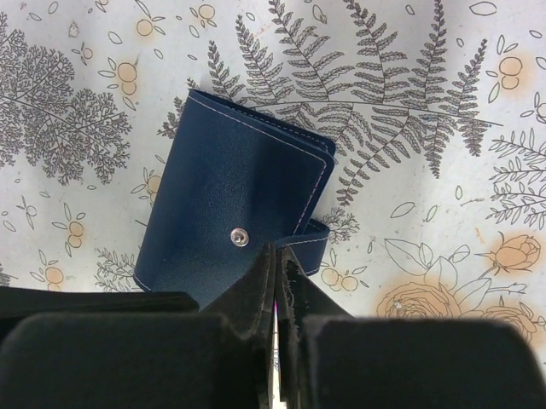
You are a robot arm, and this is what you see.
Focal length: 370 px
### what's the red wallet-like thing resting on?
It's navy blue, on a floral-print surface.

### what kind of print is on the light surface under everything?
Line-drawn ferns, leaves and orange flowers

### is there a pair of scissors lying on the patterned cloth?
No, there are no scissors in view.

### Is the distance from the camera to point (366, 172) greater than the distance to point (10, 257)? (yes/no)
No

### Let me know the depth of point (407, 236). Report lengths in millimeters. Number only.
179

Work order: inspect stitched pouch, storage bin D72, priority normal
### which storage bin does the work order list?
The work order lists storage bin D72.

